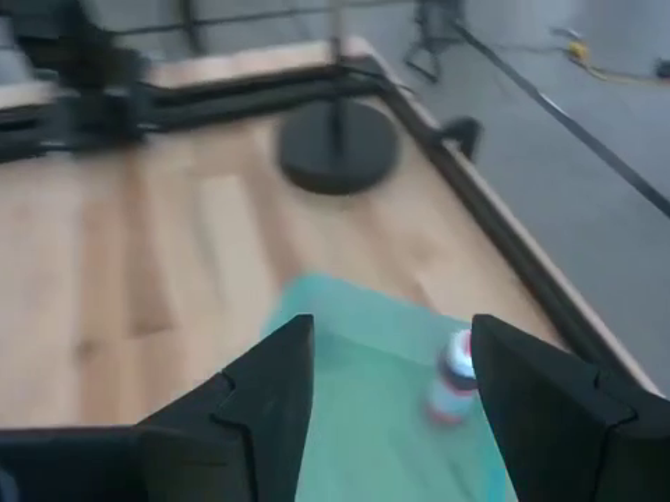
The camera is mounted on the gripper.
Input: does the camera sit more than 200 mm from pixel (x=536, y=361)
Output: No
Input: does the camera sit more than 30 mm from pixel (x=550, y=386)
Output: Yes
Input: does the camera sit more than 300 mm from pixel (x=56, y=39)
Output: Yes
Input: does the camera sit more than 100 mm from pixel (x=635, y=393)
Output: No
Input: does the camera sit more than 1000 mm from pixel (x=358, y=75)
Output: No
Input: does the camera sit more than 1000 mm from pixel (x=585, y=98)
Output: Yes
